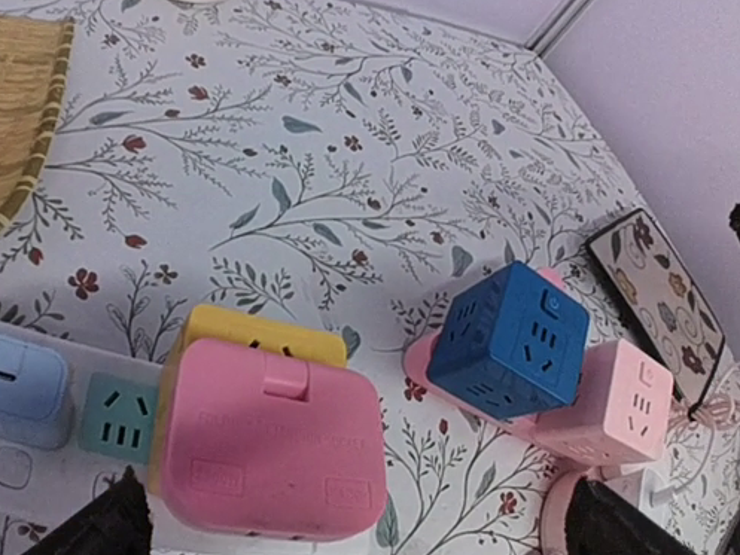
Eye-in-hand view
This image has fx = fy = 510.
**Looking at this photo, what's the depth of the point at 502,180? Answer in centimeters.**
Approximately 47.5 centimeters.

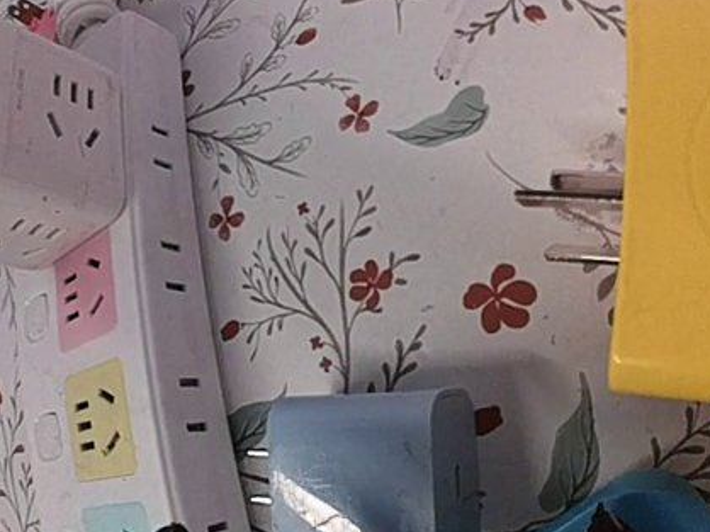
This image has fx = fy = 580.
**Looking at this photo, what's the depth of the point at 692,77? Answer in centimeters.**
Approximately 6.5 centimeters.

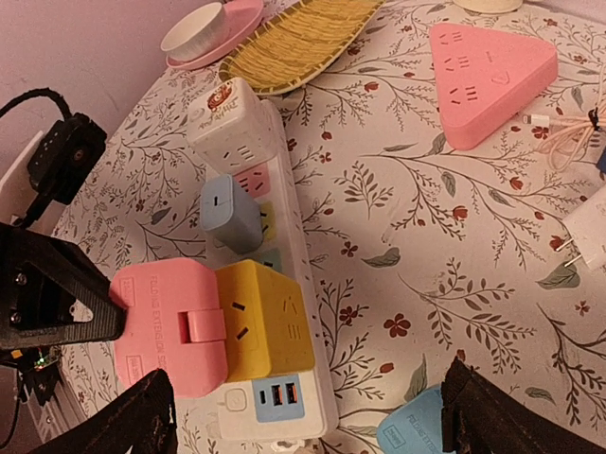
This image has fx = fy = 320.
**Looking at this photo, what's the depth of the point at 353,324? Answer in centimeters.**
Approximately 21.6 centimeters.

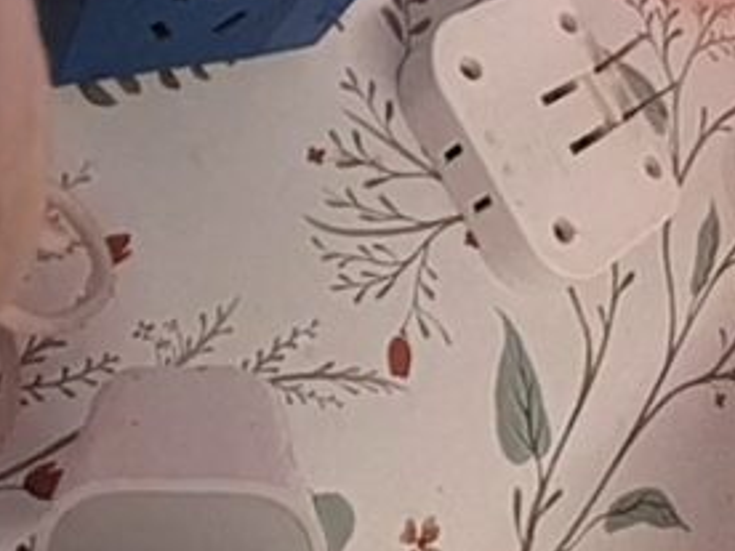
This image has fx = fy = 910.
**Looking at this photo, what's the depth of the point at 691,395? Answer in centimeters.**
Approximately 22.1 centimeters.

